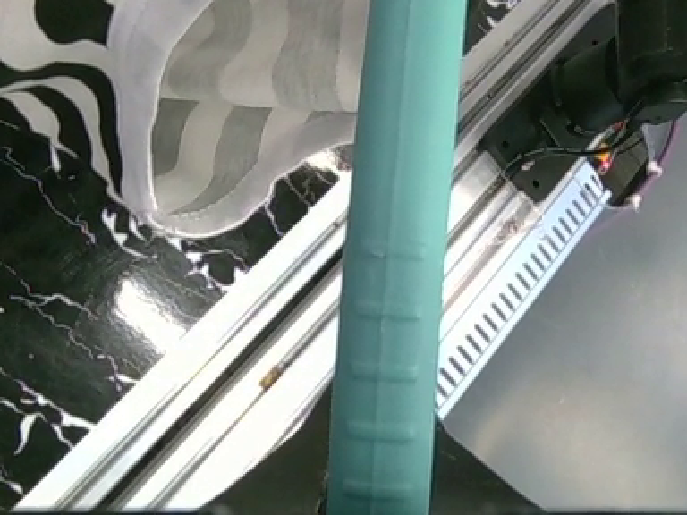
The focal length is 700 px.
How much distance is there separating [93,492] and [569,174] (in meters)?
0.42

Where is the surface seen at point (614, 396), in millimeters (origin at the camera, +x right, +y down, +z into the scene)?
(226, 115, 561)

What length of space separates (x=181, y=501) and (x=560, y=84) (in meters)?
0.41

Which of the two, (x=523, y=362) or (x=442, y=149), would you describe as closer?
(x=442, y=149)

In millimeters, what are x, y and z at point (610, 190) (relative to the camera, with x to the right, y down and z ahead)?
(229, -57, 587)

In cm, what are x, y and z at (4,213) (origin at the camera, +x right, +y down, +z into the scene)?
(-18.6, -2.4, 39.6)

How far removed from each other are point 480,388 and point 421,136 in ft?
1.51

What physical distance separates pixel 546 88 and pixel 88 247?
0.37 meters

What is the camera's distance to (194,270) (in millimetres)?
435

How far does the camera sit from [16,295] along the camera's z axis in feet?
1.29

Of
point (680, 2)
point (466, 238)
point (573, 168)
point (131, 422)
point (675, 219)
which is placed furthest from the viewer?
point (675, 219)

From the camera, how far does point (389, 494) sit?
2.73 inches

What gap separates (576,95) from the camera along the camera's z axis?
1.752 feet

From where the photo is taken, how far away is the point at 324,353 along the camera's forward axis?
463 millimetres

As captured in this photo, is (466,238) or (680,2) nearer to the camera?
(680,2)

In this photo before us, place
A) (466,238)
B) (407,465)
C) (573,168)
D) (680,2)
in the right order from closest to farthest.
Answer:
(407,465) → (680,2) → (466,238) → (573,168)

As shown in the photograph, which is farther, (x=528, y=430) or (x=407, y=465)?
(x=528, y=430)

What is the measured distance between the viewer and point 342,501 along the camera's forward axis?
70 millimetres

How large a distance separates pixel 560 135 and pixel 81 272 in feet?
1.21

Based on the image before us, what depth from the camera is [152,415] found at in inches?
16.28

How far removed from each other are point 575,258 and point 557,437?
14.5 cm

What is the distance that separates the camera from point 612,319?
1.870ft

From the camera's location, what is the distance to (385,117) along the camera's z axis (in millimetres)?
71
